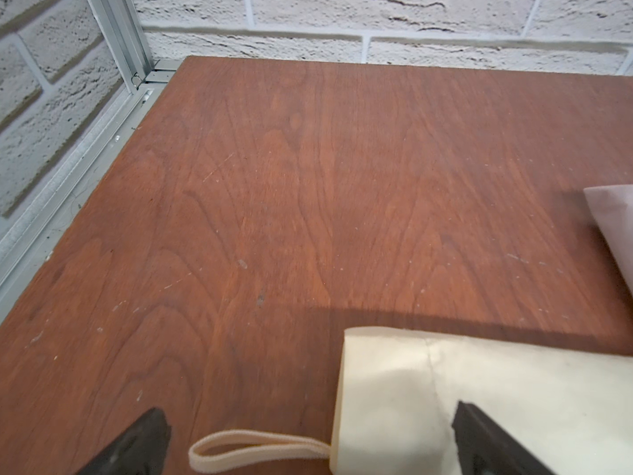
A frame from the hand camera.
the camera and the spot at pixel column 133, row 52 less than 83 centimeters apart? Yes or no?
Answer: yes
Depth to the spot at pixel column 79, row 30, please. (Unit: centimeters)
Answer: 32.2
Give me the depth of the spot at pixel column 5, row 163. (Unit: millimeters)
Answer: 252
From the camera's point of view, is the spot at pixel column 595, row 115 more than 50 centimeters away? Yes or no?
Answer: no
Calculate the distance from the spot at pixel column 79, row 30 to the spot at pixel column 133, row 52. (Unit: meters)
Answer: 0.061
